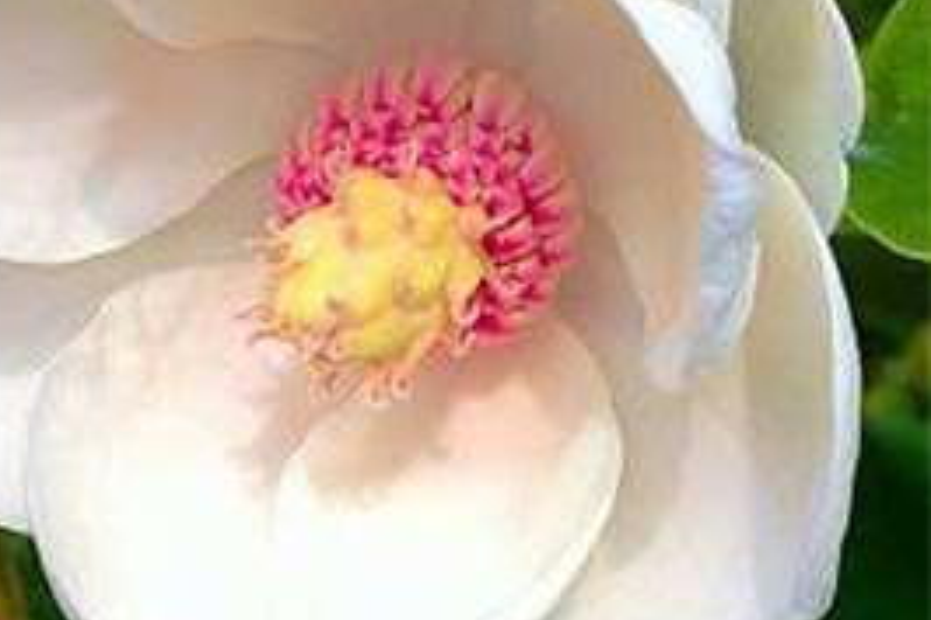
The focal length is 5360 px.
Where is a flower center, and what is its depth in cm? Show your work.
Position in the image: (414, 222)
Edges: (306, 355), (523, 85)
Span in pixels = sqrt((523 - 306)^2 + (355 - 85)^2) = 346 px
Physical span: about 3.1 cm
Distance = focal length * physical span / span in pixels = 5360 * 3.1 / 346 = 48.0 cm
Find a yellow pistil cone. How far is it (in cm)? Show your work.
Position in the image: (376, 278)
Edges: (299, 345), (467, 208)
Span in pixels = sqrt((467 - 299)^2 + (345 - 208)^2) = 217 px
Physical span: about 1.9 cm
Distance = focal length * physical span / span in pixels = 5360 * 1.9 / 217 = 46.9 cm
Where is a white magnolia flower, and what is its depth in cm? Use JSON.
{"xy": [397, 180], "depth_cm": 47.6}
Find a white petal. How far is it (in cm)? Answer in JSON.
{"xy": [722, 488], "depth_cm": 46.8}
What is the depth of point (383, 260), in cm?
47.0
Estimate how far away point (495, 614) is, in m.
0.47
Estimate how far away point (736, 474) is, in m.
0.47
